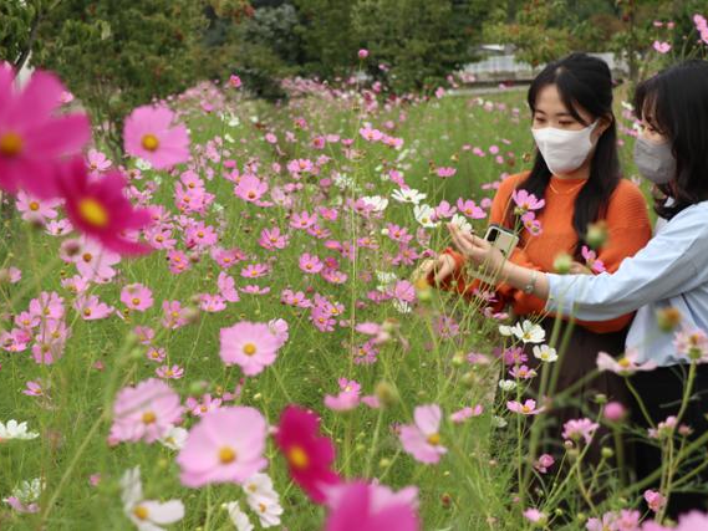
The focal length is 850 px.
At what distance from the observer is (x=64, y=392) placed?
768mm

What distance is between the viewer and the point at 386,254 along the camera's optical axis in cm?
199

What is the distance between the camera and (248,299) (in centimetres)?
220

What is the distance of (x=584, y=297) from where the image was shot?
1726 millimetres

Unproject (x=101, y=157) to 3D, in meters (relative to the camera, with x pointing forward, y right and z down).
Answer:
(1.96, -0.58, -0.25)

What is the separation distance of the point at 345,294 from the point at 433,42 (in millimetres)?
11287

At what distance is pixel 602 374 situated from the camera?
192 centimetres

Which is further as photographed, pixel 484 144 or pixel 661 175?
pixel 484 144

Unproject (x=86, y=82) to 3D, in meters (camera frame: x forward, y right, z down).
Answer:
(6.38, -2.00, -1.37)

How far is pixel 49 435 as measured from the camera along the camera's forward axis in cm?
112

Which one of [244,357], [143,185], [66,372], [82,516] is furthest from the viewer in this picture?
[143,185]

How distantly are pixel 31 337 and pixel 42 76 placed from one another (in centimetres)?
109

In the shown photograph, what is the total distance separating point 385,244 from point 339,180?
0.84ft

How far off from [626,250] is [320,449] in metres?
1.52

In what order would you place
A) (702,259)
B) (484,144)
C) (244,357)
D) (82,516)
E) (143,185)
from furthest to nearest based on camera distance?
(484,144) → (143,185) → (702,259) → (82,516) → (244,357)

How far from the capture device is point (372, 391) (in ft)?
5.97

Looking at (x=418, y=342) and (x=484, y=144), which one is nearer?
(x=418, y=342)

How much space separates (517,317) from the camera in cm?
223

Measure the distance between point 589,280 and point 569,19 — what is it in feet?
30.6

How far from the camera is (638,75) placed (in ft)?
19.4

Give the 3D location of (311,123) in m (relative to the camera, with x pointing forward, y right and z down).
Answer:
(6.95, -0.35, -1.16)

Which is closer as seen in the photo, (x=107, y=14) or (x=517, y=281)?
(x=517, y=281)

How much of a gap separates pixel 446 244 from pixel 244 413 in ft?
5.52
